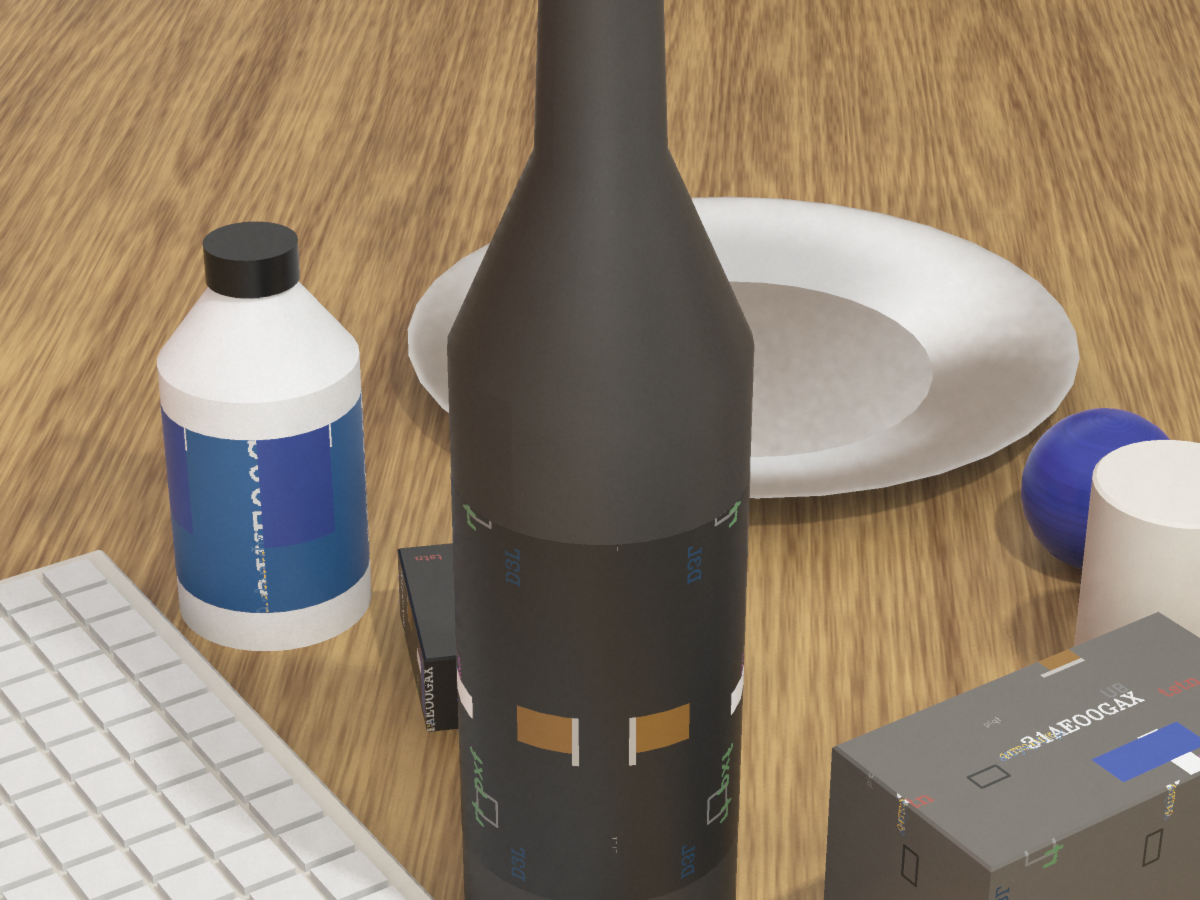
Input: Planning a pinch grasp: is the bottle at pixel column 264, row 452 narrower than the 90 millimetres finger gap?
Output: Yep
Input: length the bottle at pixel column 264, row 452 please
Roughly is fine.
Output: 141 millimetres
Input: Estimate the camera's range to the bottle at pixel column 264, row 452. Roughly is fine.
Output: 814 millimetres
